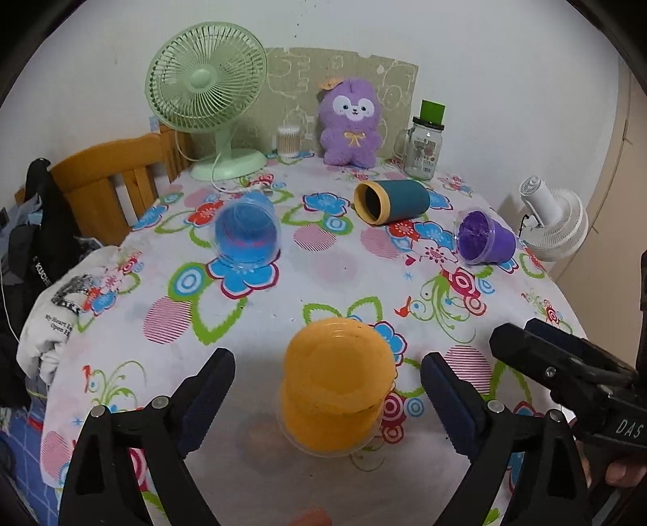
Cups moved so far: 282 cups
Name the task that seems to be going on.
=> Picking up or arranging cups and containers
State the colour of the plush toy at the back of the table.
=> The plush toy is purple.
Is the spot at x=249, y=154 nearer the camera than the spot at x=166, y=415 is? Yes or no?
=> No.
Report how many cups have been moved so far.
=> So far, 282 cups have been moved.
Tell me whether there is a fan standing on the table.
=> Yes, there is a fan.
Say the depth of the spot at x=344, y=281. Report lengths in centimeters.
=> 25.8
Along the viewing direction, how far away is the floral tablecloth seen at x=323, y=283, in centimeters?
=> 25.5
